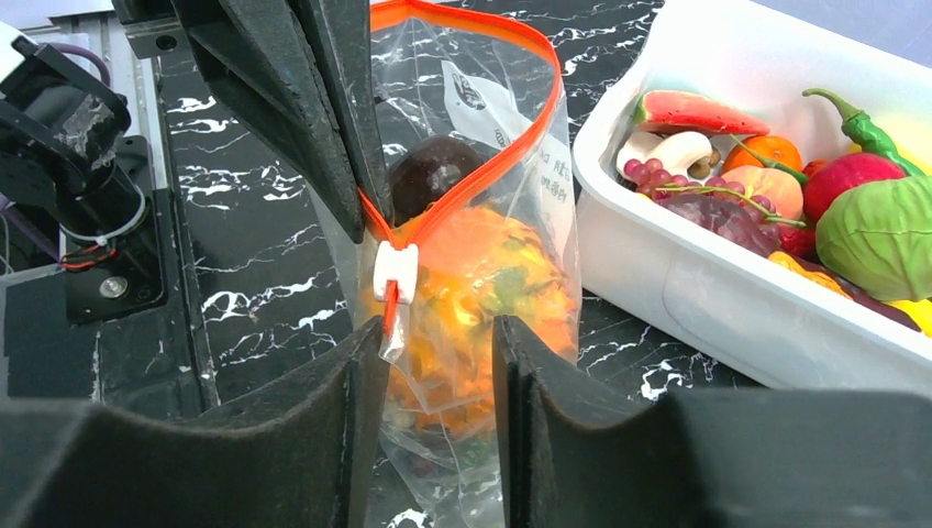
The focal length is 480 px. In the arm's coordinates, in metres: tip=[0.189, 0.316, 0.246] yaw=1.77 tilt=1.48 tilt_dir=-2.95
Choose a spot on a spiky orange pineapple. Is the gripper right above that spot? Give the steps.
Spiky orange pineapple: at (474, 259)
Going straight down, the gripper lands at: (421, 476)
Offset right in the picture ≈ 0.012 m
Offset up in the picture ≈ 0.029 m
Picture right, in the arm's axes = (cos(yaw), sin(yaw)) = (cos(1.77), sin(1.77)) = (-0.198, 0.980)
Picture up, in the arm's axes = (-sin(yaw), cos(yaw)) = (-0.980, -0.198)
Move = offset right × picture right + offset up × picture up = 0.012 × (-0.198, 0.980) + 0.029 × (-0.980, -0.198) = (-0.031, 0.006) m
Target = tip + move = (0.189, 0.316) + (-0.031, 0.006) = (0.158, 0.322) m
Distance to move = √((-0.031)² + 0.006²) = 0.032 m
Lined up (within 0.02 m)? 0.032 ≥ 0.02, so no
